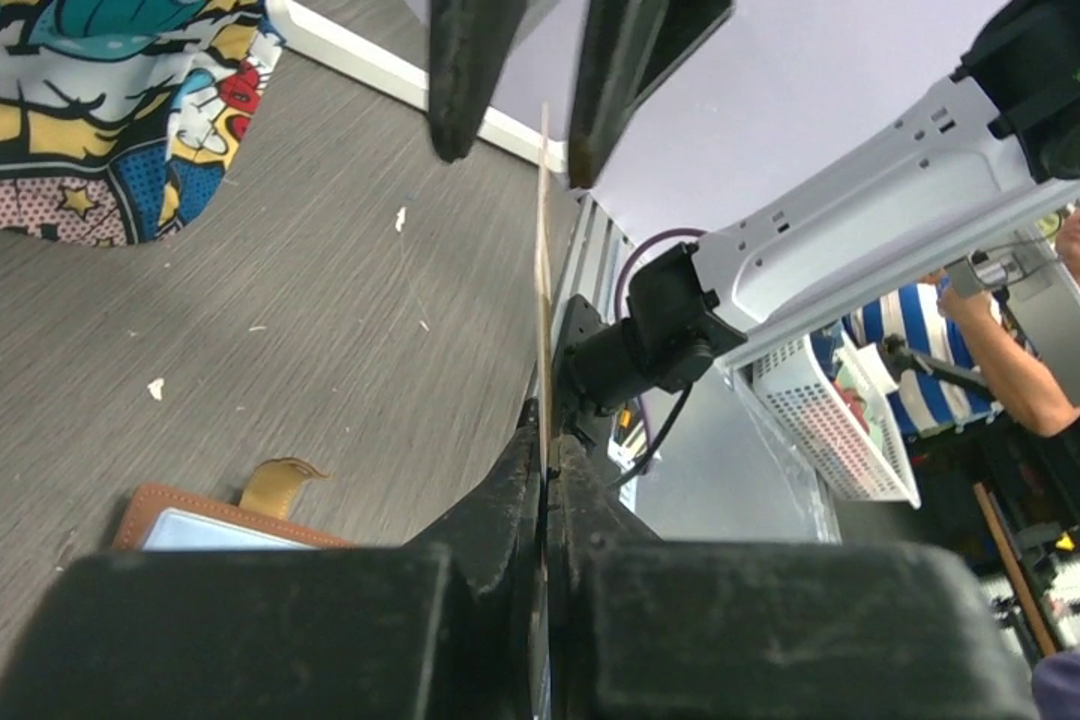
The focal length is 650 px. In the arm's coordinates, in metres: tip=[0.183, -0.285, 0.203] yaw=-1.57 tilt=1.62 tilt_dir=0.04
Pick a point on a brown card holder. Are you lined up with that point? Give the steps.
Brown card holder: at (284, 473)
Spot straight below the gripper: (186, 650)
Gap right in the picture ≈ 0.006 m
Gap up in the picture ≈ 0.073 m
Picture right, in the arm's axes = (cos(yaw), sin(yaw)) = (cos(-1.57), sin(-1.57)) = (0.001, -1.000)
Picture up, in the arm's axes = (-sin(yaw), cos(yaw)) = (1.000, 0.001)
Move = gap right * picture right + gap up * picture up = 0.006 * (0.001, -1.000) + 0.073 * (1.000, 0.001) = (0.073, -0.006) m
New position = tip + move = (0.183, -0.285) + (0.073, -0.006) = (0.256, -0.291) m
Distance to move = sqrt(0.073^2 + (-0.006)^2) = 0.073 m
Lined up (within 0.02 m)? 0.073 >= 0.02, so no
